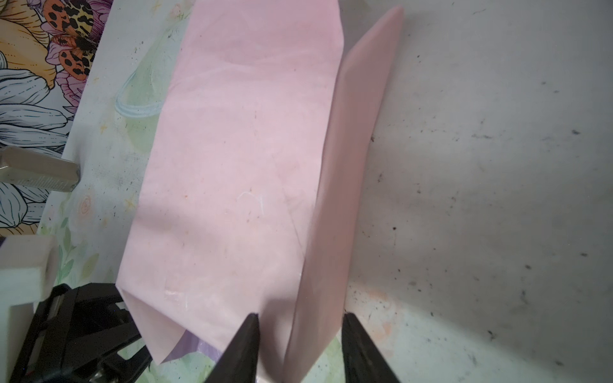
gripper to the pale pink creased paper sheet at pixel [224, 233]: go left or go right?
left
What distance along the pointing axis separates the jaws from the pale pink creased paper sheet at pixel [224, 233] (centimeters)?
3.4 cm
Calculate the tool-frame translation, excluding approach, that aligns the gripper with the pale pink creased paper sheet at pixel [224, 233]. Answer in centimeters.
left: 3.9 cm, then up: 2.2 cm
